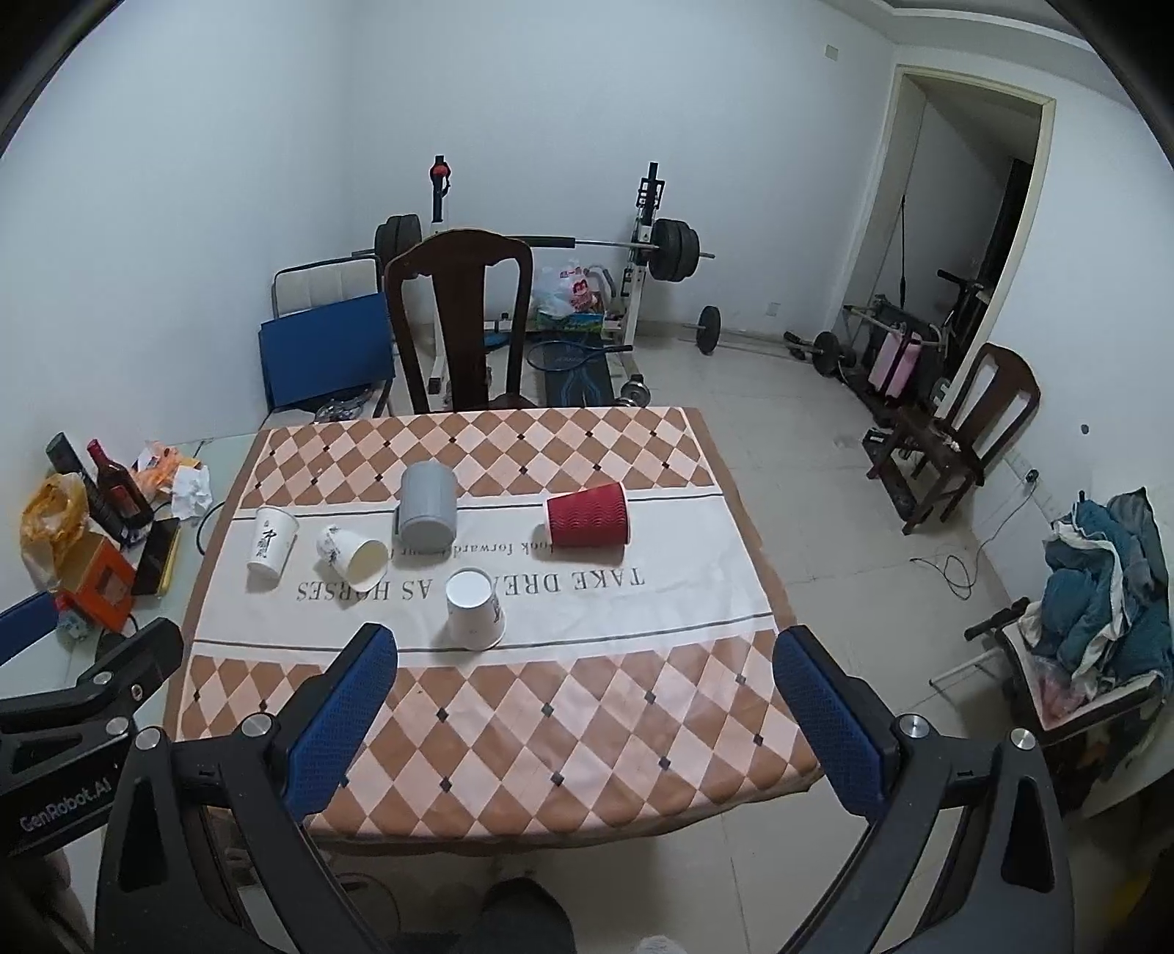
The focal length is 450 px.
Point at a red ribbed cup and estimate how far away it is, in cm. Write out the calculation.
Position in the image: (589, 516)
Edges: (547, 521), (628, 514)
Size in pixels = √((628 − 547)² + (521 − 514)²) = 81 px
Real size ≈ 11.2 cm
Depth = focal length × real size / size in pixels = 450 × 11.2 / 81 = 62.2 cm
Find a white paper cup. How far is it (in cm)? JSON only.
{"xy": [475, 607], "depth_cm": 48.1}
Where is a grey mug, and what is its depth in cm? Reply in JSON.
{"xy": [428, 503], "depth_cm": 58.3}
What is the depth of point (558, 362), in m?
1.944
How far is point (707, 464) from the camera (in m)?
0.796
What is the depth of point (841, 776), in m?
0.068
